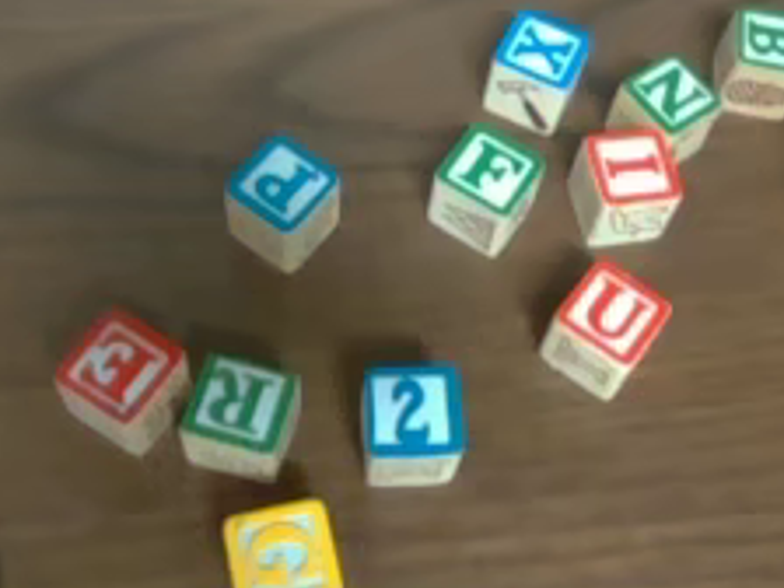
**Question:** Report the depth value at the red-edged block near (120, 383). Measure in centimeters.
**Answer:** 35.0 centimeters, roughly.

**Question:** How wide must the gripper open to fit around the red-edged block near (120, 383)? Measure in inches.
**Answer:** Roughly 1.4 inches.

